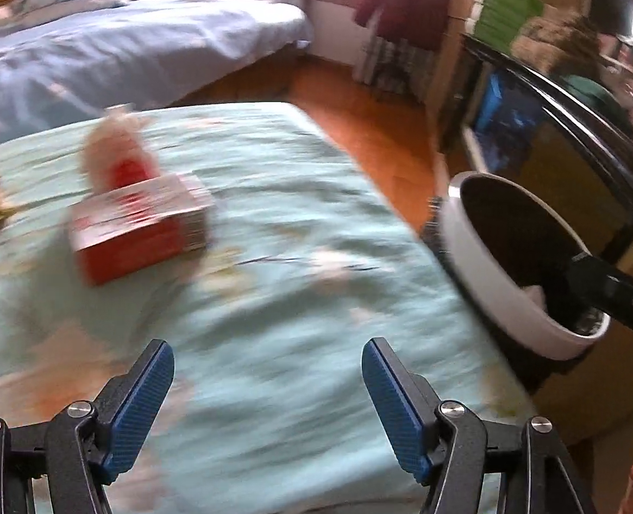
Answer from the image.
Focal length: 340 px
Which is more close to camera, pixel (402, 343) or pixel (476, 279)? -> pixel (402, 343)
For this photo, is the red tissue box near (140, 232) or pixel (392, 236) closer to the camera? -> the red tissue box near (140, 232)
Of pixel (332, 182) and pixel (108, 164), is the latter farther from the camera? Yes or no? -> no
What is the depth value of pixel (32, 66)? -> 0.333 m
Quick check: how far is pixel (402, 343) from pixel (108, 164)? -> 0.228 m
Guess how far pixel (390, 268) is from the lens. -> 0.232 m
